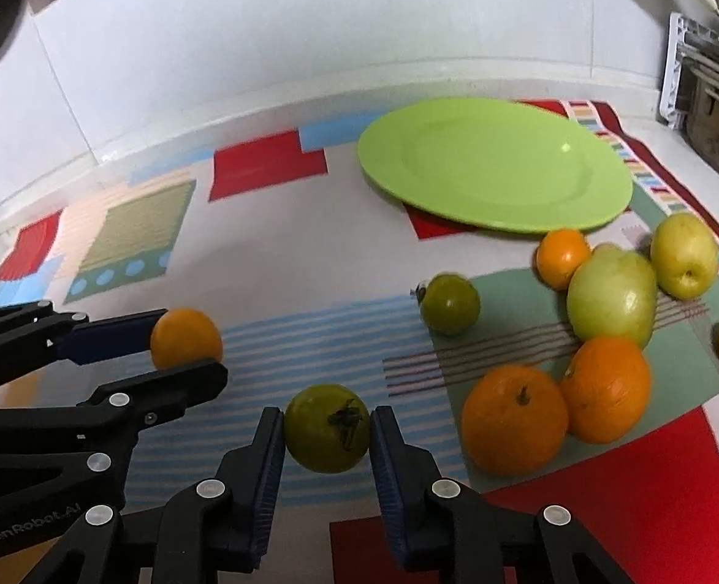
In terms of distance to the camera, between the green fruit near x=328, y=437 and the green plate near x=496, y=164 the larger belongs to the green plate.
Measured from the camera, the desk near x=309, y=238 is 243 millimeters away.
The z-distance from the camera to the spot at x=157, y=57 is 279 millimeters.
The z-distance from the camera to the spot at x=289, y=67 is 320 millimeters.
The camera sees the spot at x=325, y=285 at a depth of 211 millimeters.
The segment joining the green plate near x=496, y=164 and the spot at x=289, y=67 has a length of 216 millimeters.
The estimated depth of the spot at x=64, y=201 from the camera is 342 millimeters.
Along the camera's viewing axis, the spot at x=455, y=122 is 323 millimeters out.
